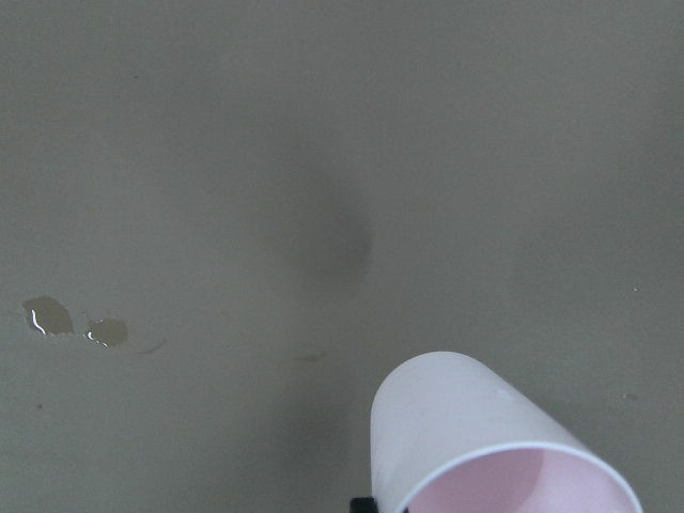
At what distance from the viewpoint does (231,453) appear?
32.0 cm

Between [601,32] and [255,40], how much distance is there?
18.6 cm

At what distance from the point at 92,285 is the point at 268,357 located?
0.113 metres

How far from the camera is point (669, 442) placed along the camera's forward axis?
323mm

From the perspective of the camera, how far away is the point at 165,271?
0.962 ft

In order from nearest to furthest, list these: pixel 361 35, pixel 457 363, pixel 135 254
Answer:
pixel 457 363 → pixel 361 35 → pixel 135 254

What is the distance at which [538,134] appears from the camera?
27.9cm

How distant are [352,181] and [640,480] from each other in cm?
27.6

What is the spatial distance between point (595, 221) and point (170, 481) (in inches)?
12.25

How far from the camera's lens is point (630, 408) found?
318 mm

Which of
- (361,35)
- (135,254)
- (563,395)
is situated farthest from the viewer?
(563,395)

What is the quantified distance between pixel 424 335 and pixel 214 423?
0.473 ft

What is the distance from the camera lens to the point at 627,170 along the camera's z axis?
0.284 m

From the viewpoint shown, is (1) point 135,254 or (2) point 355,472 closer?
(1) point 135,254

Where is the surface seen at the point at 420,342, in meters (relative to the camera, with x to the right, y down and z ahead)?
(0.048, 0.051, 0.305)

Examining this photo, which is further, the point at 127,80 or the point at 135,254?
the point at 135,254

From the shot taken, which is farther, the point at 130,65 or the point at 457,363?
the point at 130,65

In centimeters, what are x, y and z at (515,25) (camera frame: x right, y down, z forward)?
(9.3, -12.6, 26.6)

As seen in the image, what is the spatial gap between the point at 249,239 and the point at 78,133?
110 mm

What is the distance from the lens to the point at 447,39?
0.267 m

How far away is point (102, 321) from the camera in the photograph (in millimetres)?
299

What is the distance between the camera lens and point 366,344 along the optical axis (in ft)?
1.001

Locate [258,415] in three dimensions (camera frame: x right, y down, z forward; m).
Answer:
(-0.053, 0.099, 0.315)
